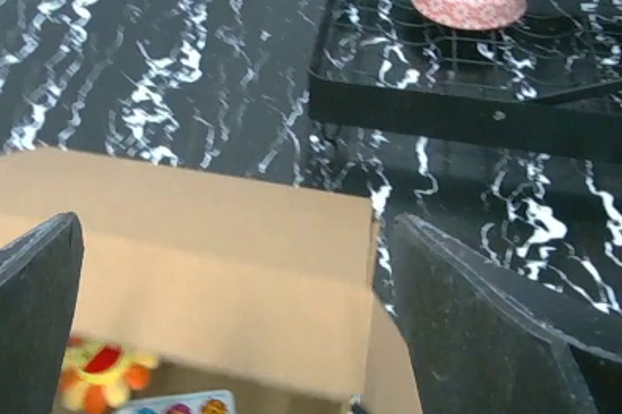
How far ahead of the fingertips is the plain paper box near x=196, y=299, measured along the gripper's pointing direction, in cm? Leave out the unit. 2.5
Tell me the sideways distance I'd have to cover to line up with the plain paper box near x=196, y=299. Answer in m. 0.014 left
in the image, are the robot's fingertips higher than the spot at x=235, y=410 yes
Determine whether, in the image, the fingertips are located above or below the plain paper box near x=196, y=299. above
